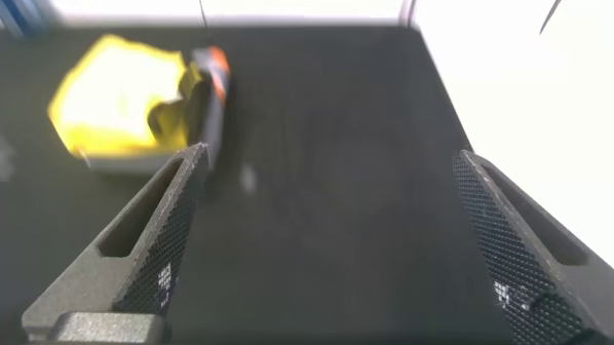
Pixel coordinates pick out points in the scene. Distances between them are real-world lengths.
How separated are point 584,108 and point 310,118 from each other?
1.010 ft

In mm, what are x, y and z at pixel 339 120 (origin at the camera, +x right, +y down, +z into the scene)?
(45, -73, 469)

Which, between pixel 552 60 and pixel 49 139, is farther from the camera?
pixel 49 139

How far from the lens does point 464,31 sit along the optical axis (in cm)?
52.4

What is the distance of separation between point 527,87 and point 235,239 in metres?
0.39

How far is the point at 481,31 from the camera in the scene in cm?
48.7

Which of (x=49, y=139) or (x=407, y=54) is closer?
(x=49, y=139)

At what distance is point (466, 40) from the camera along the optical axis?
51.8 centimetres

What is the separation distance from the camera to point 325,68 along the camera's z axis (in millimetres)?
559

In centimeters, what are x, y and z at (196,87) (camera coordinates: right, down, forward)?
(-13.6, -10.4, 40.8)

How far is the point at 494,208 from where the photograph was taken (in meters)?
0.10

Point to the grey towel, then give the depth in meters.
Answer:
[129, 161], 0.389 meters

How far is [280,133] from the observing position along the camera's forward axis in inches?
17.69

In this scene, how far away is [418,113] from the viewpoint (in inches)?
19.18

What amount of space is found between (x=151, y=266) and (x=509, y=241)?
97 mm

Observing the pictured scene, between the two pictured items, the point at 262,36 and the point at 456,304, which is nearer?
the point at 456,304

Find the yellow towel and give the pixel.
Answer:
(114, 114)

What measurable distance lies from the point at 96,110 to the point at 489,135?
1.592ft

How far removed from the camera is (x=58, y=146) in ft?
1.39
